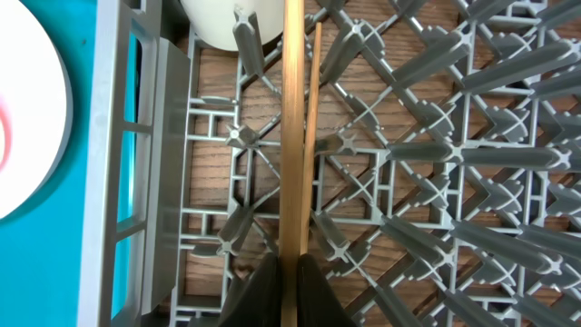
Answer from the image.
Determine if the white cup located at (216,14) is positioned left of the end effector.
Yes.
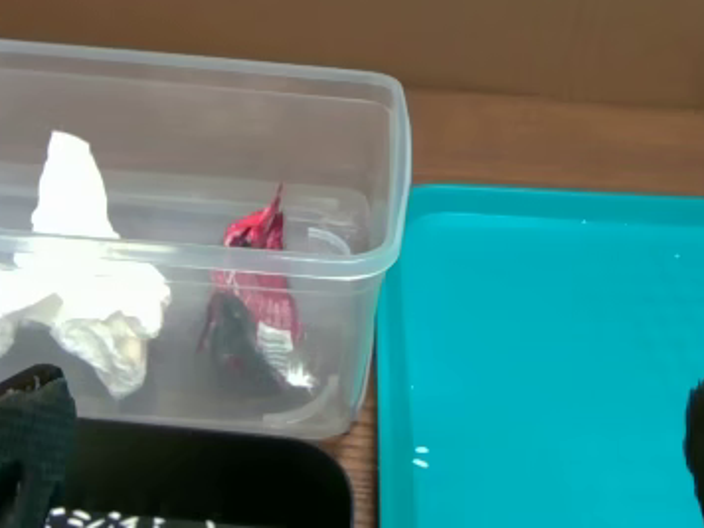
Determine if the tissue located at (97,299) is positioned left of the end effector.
Yes.
